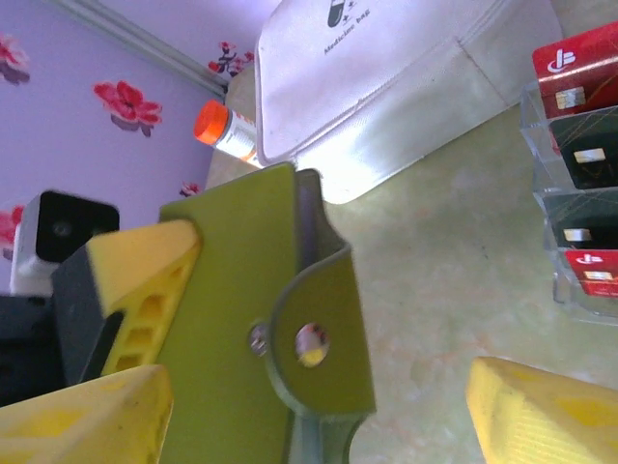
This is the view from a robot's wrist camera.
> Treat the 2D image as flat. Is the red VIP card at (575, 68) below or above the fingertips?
Above.
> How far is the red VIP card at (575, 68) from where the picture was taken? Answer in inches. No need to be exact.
6 inches.
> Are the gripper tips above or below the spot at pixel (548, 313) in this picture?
Below.
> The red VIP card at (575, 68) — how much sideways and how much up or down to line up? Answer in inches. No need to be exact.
Right by 5 inches, up by 3 inches.
